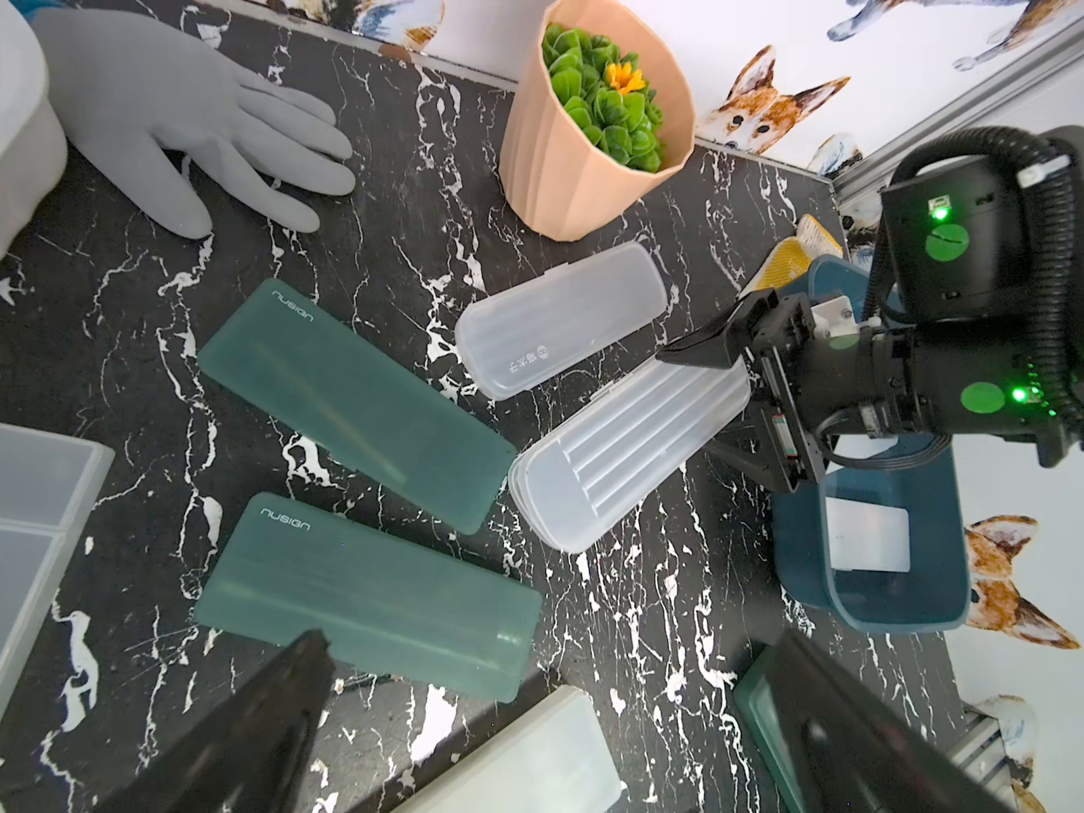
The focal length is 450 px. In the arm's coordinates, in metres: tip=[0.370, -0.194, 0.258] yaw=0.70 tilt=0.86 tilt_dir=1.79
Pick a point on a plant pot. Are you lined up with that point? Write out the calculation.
Plant pot: pixel (567, 188)
Spot straight below the gripper: (387, 573)
Offset right in the picture ≈ 0.094 m
Offset up in the picture ≈ 0.254 m
Picture right, in the arm's axes = (cos(yaw), sin(yaw)) = (cos(0.70), sin(0.70)) = (0.765, 0.644)
Picture up, in the arm's axes = (-sin(yaw), cos(yaw)) = (-0.644, 0.765)
Move = offset right × picture right + offset up × picture up = 0.094 × (0.765, 0.644) + 0.254 × (-0.644, 0.765) = (-0.092, 0.255) m
Goal = tip + move = (0.370, -0.194) + (-0.092, 0.255) = (0.278, 0.061) m
Length of the move = √((-0.092)² + 0.255²) = 0.271 m
Lined up (within 0.02 m)? 0.271 ≥ 0.02, so no
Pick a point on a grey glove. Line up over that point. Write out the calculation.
Grey glove: pixel (147, 94)
Spot straight below the gripper: (387, 573)
Offset right in the picture ≈ -0.164 m
Offset up in the picture ≈ 0.261 m
Picture right, in the arm's axes = (cos(yaw), sin(yaw)) = (cos(0.70), sin(0.70)) = (0.765, 0.644)
Picture up, in the arm's axes = (-sin(yaw), cos(yaw)) = (-0.644, 0.765)
Move = offset right × picture right + offset up × picture up = -0.164 × (0.765, 0.644) + 0.261 × (-0.644, 0.765) = (-0.294, 0.094) m
Goal = tip + move = (0.370, -0.194) + (-0.294, 0.094) = (0.076, -0.100) m
Length of the move = √((-0.294)² + 0.094²) = 0.309 m
Lined up already (within 0.02 m)? 0.309 ≥ 0.02, so no
